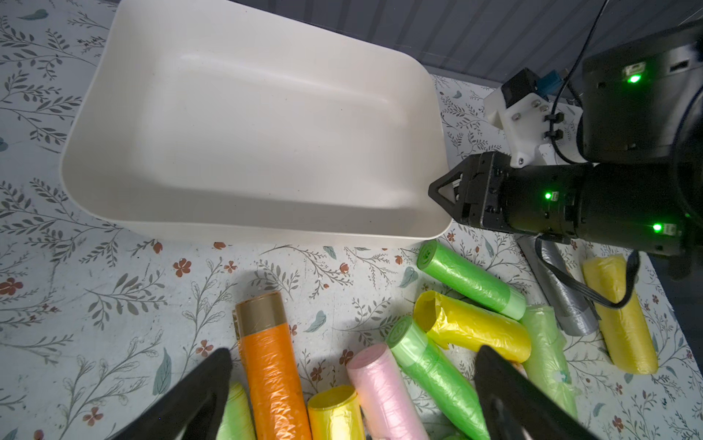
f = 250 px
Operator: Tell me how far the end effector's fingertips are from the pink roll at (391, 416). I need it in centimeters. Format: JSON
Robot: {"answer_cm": 18.0}
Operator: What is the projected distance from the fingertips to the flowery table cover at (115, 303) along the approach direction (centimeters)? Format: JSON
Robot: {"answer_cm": 10.9}
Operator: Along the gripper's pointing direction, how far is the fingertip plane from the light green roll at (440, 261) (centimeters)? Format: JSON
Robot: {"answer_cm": 18.8}
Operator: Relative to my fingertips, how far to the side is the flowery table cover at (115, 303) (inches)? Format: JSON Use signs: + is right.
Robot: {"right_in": -8.6}
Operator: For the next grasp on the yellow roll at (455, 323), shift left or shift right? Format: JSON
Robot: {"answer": "right"}
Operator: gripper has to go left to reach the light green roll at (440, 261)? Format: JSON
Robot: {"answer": false}
